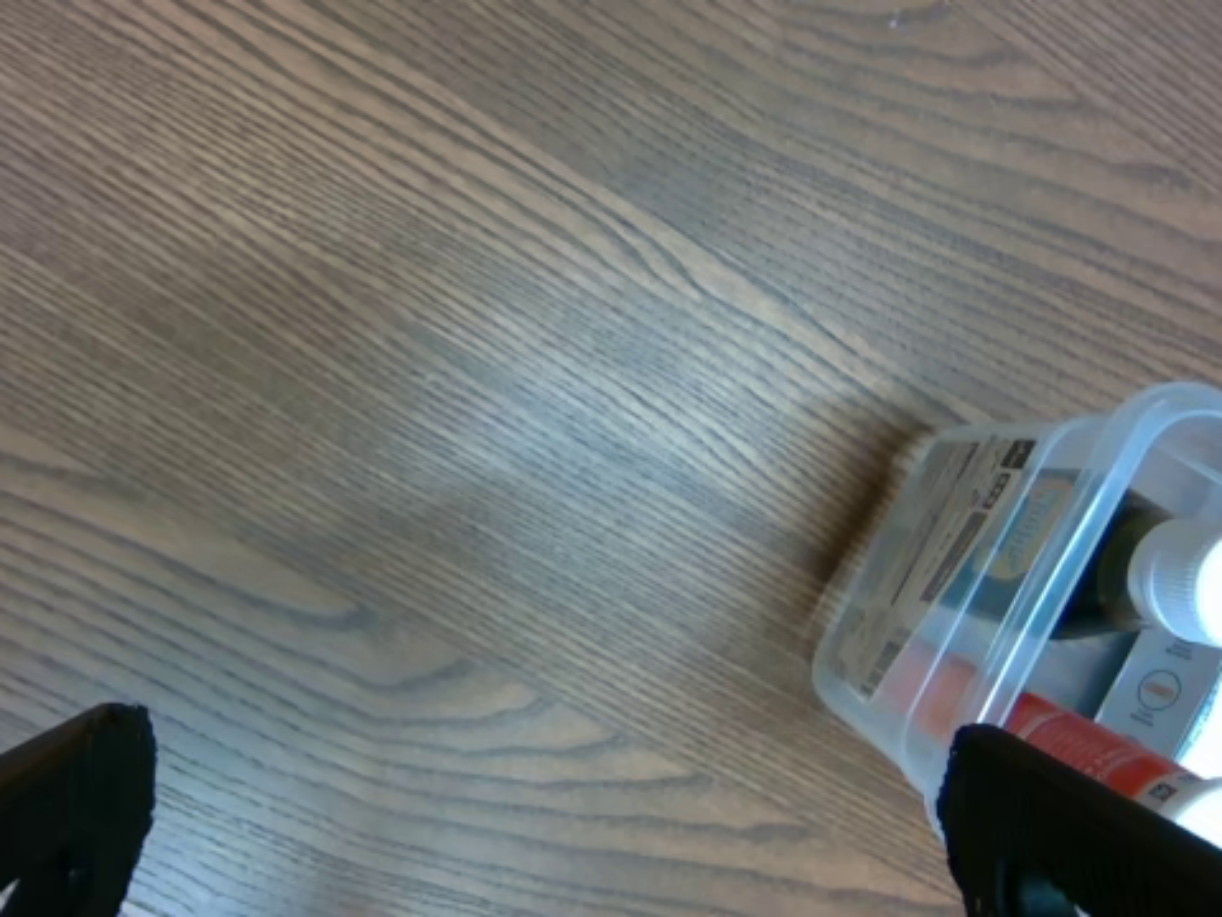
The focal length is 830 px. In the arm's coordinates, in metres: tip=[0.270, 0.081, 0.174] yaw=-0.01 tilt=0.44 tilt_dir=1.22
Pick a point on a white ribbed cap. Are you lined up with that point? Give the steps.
White ribbed cap: at (1218, 584)
Where the gripper would land: (456, 540)
Error right in the image ≈ 0.167 m
Error up in the image ≈ 0.003 m
Image right, in the arm's axes = (cos(yaw), sin(yaw)) = (cos(-0.01), sin(-0.01)) = (1.000, -0.010)
Image up, in the arm's axes = (-sin(yaw), cos(yaw)) = (0.010, 1.000)
Move = error right × image right + error up × image up = 0.167 × (1.000, -0.010) + 0.003 × (0.010, 1.000) = (0.167, 0.001) m
Goal = tip + move = (0.270, 0.081) + (0.167, 0.001) = (0.437, 0.082) m
Distance to move = √(0.167² + 0.001²) = 0.167 m
Lined up (within 0.02 m)? 0.167 ≥ 0.02, so no
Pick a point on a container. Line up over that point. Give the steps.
Container: at (953, 587)
Where the gripper would land: (456, 540)
Error right in the image ≈ 0.135 m
Error up in the image ≈ -0.007 m
Image right, in the arm's axes = (cos(yaw), sin(yaw)) = (cos(-0.01), sin(-0.01)) = (1.000, -0.010)
Image up, in the arm's axes = (-sin(yaw), cos(yaw)) = (0.010, 1.000)
Move = error right × image right + error up × image up = 0.135 × (1.000, -0.010) + (-0.007) × (0.010, 1.000) = (0.135, -0.008) m
Goal = tip + move = (0.270, 0.081) + (0.135, -0.008) = (0.405, 0.073) m
Distance to move = √(0.135² + (-0.008)²) = 0.135 m
Already lined up (within 0.02 m)? 0.135 ≥ 0.02, so no
